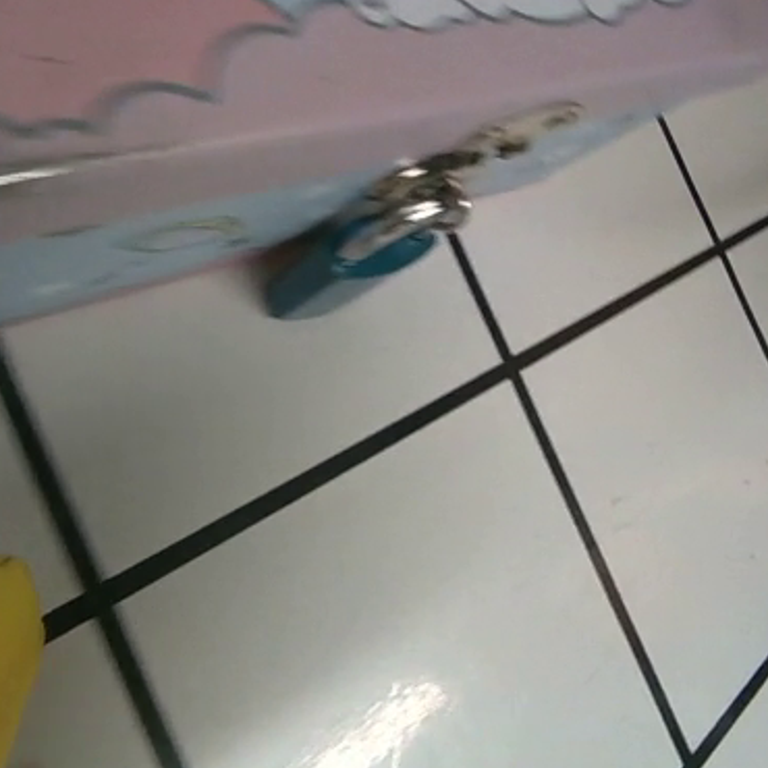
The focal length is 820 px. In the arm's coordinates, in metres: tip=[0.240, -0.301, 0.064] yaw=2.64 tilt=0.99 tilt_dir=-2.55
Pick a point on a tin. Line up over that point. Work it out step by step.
Tin: pixel (256, 23)
Spot straight below the gripper: (216, 602)
Error right in the picture: about -0.032 m (as if seen from straight overhead; perspective puts the point's pixel right of the landing spot)
Error up in the picture: about 0.051 m
Picture right, in the arm's axes = (cos(yaw), sin(yaw)) = (cos(2.64), sin(2.64)) = (-0.877, 0.481)
Picture up, in the arm's axes = (-sin(yaw), cos(yaw)) = (-0.481, -0.877)
Move = error right * picture right + error up * picture up = -0.032 * (-0.877, 0.481) + 0.051 * (-0.481, -0.877) = (0.004, -0.060) m
Goal = tip + move = (0.240, -0.301) + (0.004, -0.060) = (0.244, -0.361) m
Length of the move = sqrt(0.004^2 + (-0.060)^2) = 0.060 m
Already lined up (within 0.02 m)? 0.060 >= 0.02, so no
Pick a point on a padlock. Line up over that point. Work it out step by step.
Padlock: pixel (351, 260)
Spot straight below the gripper: (216, 602)
Error right in the picture: about 0.007 m
Error up in the picture: about 0.053 m
Picture right, in the arm's axes = (cos(yaw), sin(yaw)) = (cos(2.64), sin(2.64)) = (-0.877, 0.481)
Picture up, in the arm's axes = (-sin(yaw), cos(yaw)) = (-0.481, -0.877)
Move = error right * picture right + error up * picture up = 0.007 * (-0.877, 0.481) + 0.053 * (-0.481, -0.877) = (-0.032, -0.043) m
Goal = tip + move = (0.240, -0.301) + (-0.032, -0.043) = (0.208, -0.344) m
Length of the move = sqrt((-0.032)^2 + (-0.043)^2) = 0.054 m
Already lined up (within 0.02 m)? 0.054 >= 0.02, so no
